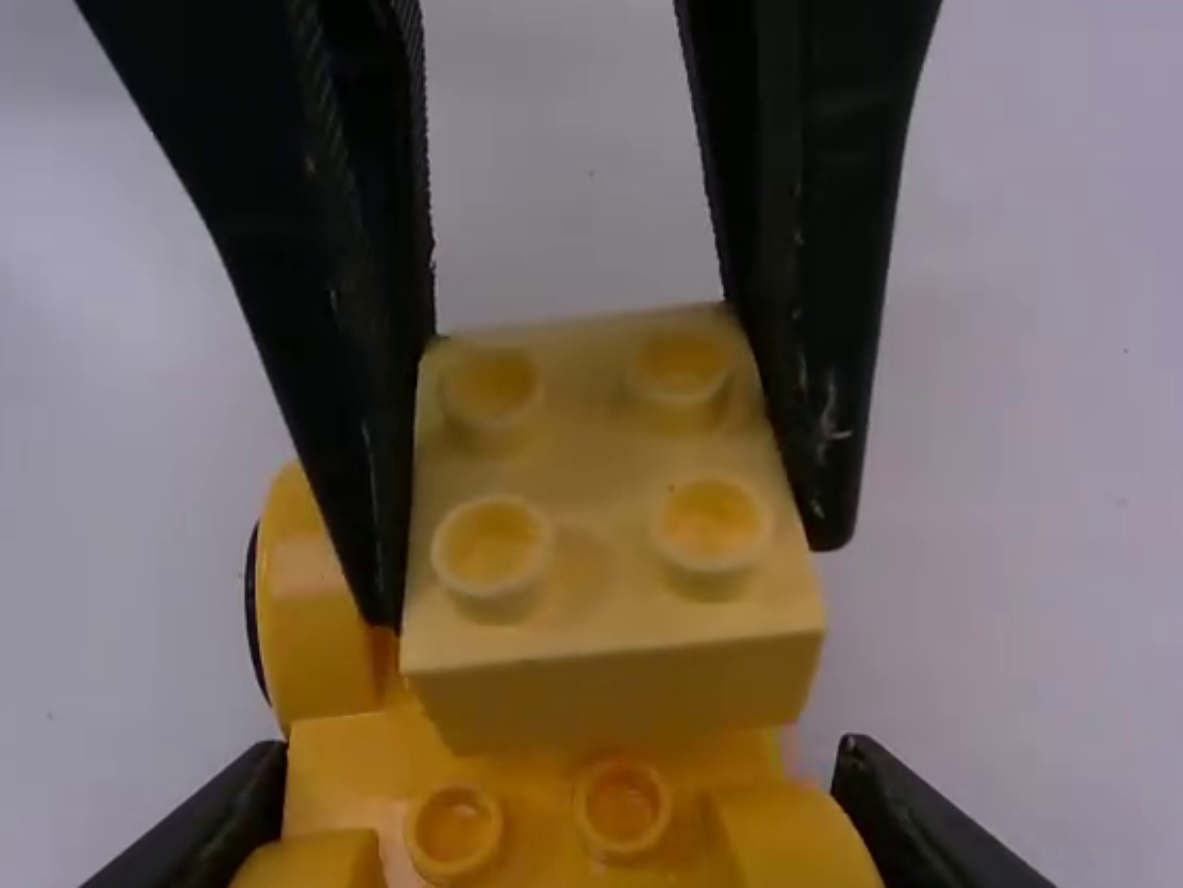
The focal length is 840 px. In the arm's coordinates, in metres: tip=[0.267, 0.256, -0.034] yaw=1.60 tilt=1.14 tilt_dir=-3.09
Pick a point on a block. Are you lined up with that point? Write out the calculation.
Block: at (603, 505)
Where the gripper would land if lowered vertically: (570, 788)
Gap right in the picture ≈ 0.005 m
Gap up in the picture ≈ 0.011 m
Picture right, in the arm's axes = (cos(yaw), sin(yaw)) = (cos(1.60), sin(1.60)) = (-0.029, 1.000)
Picture up, in the arm's axes = (-sin(yaw), cos(yaw)) = (-1.000, -0.029)
Move = gap right × picture right + gap up × picture up = 0.005 × (-0.029, 1.000) + 0.011 × (-1.000, -0.029) = (-0.011, 0.005) m
Goal = tip + move = (0.267, 0.256) + (-0.011, 0.005) = (0.256, 0.261) m
Distance to move = √((-0.011)² + 0.005²) = 0.012 m
Lined up (within 0.02 m)? 0.012 < 0.02, so yes
